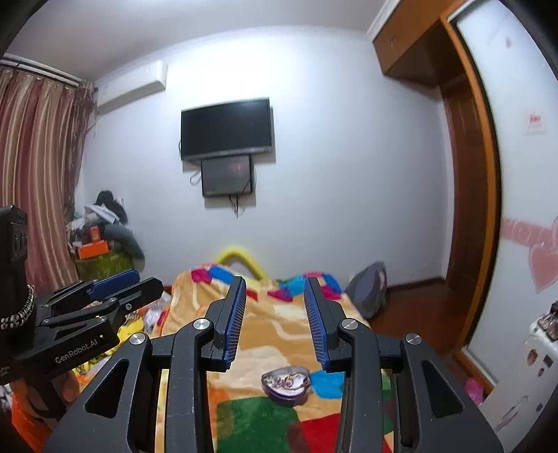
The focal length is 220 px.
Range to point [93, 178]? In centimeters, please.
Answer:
Close to 164.5 centimeters.
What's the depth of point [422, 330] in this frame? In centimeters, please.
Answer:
That's 116.6 centimeters.
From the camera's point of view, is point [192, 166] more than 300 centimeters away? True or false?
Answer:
False.
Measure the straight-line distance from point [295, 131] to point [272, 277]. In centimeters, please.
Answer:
Close to 119.3 centimeters.
